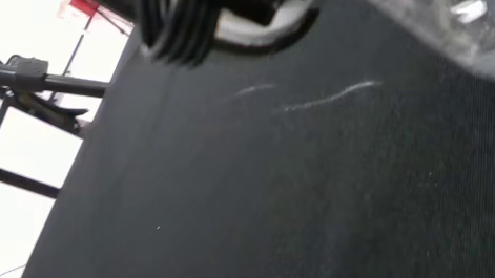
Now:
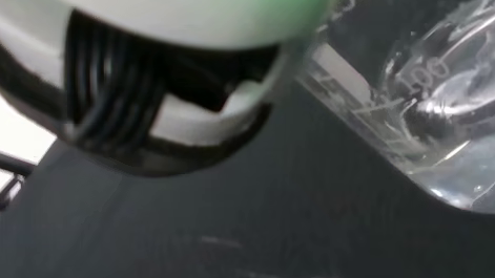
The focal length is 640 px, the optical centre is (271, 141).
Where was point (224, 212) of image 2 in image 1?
[259, 58]
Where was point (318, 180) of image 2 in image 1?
out of view
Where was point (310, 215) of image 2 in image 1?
[339, 27]
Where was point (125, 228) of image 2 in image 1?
[177, 108]
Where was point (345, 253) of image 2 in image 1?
[376, 50]
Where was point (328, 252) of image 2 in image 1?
[359, 56]
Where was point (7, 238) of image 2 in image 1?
[90, 153]
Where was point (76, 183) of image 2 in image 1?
[137, 84]
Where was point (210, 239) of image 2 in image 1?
[248, 89]
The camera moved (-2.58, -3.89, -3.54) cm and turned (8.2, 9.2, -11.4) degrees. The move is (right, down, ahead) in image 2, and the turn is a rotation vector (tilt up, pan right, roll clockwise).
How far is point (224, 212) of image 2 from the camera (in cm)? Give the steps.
Same point in image 1: (259, 58)
Lens distortion: small
Corrected for the turn = (259, 58) rotated by (-8.2, -9.2, 11.4) degrees = (164, 138)
Parallax in y = 138 - 212 = -74 px
Pixels from centre = 138 - 141 = -3 px
Depth = (focal length × move down - pixels from centre × move ahead) / parallax = (640 × (-3.89) - (-3) × (-3.54)) / (-74) = (-2489.6 - 10.62) / (-74) = -2500.22 / (-74) = 33.8 cm
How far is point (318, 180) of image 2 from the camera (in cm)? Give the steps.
Same point in image 1: out of view, so can't triangulate
Estimated depth ≈ 29.5 cm
